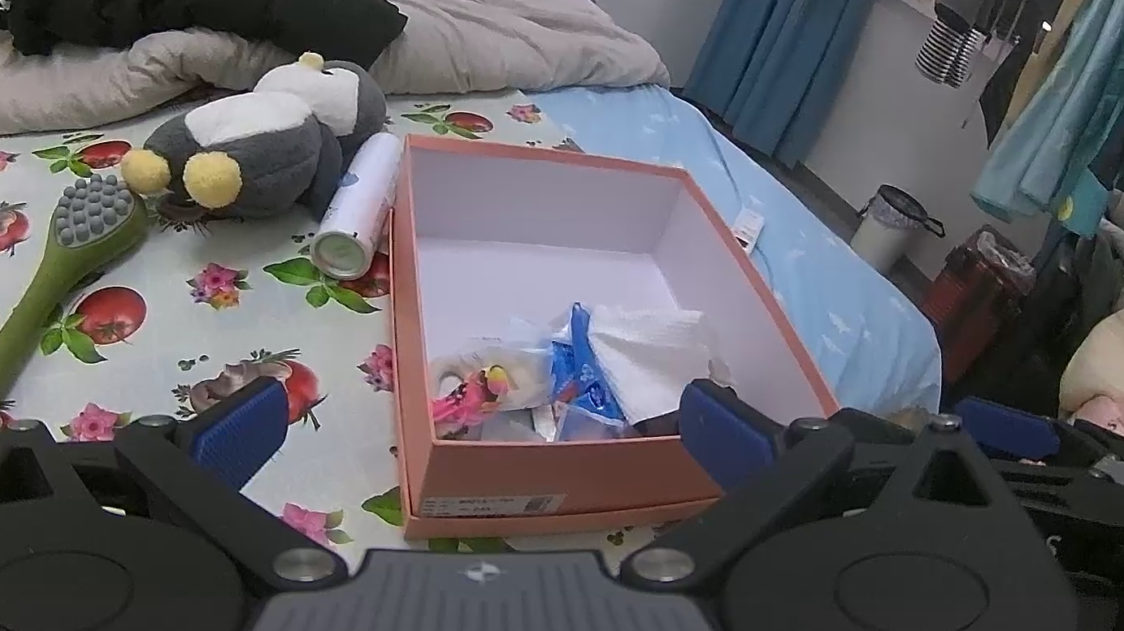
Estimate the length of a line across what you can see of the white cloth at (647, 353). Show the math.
Physical size ≈ 8.5 cm
Edges: (602, 372), (707, 330)
Apparent size = √((707 - 602)² + (372 - 330)²) = 113 px
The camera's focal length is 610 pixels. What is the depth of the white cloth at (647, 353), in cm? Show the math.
Distance = focal length · physical size / apparent size = 610 · 8.5 / 113 = 45.9 cm
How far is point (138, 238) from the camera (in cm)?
51.8
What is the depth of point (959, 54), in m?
1.314
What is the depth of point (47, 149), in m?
0.589
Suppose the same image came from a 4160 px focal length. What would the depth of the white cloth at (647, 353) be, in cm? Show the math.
Distance = focal length · physical size / apparent size = 4160 · 8.5 / 113 = 312.9 cm
